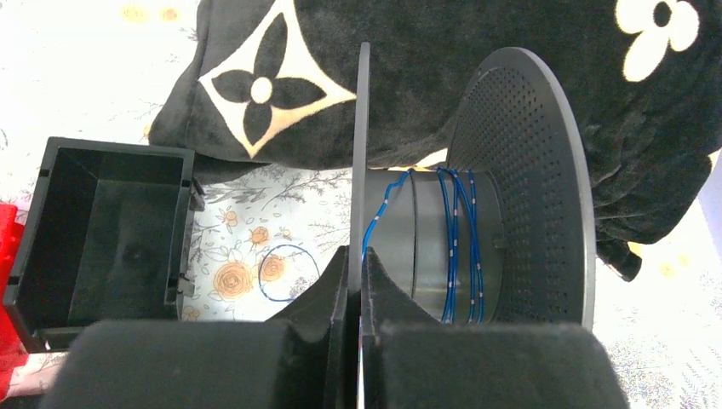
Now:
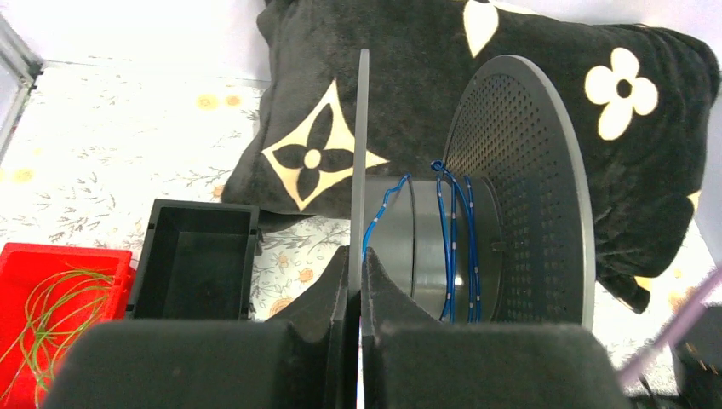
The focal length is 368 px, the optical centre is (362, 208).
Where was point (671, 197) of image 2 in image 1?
[689, 155]
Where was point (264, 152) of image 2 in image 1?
[201, 80]
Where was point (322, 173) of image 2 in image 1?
[275, 110]
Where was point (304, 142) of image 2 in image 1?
[250, 67]
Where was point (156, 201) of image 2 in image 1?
[51, 140]
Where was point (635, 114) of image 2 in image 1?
[669, 49]
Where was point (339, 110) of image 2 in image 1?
[295, 23]
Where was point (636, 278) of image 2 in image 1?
[629, 243]
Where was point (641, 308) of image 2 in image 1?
[631, 276]
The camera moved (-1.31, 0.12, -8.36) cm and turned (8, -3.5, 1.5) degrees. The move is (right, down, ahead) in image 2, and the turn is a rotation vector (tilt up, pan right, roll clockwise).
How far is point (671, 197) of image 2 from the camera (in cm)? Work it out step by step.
In image 1: (689, 155)
Lens distortion: small
Corrected for the turn = (689, 155) rotated by (-8, 3.5, -1.5) degrees = (726, 196)
Parallax in x = 726 - 671 = 55 px
Pixels from centre = 726 - 362 = 364 px
Depth = (focal length * move right - pixels from centre * move ahead) / parallax = (368 * (-1.31) - 364 * (-8.36)) / 55 = (-482.08 - (-3043.04)) / 55 = 2560.96 / 55 = 46.6 cm
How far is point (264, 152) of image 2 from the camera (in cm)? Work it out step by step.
In image 1: (201, 80)
Lens distortion: small
Corrected for the turn = (201, 80) rotated by (-8, 3.5, -1.5) degrees = (230, 141)
Parallax in x = 230 - 264 = -34 px
Pixels from centre = 230 - 362 = -132 px
Depth = (focal length * move right - pixels from centre * move ahead) / parallax = (368 * (-1.31) - (-132) * (-8.36)) / (-34) = (-482.08 - 1103.52) / (-34) = -1585.6 / (-34) = 46.6 cm
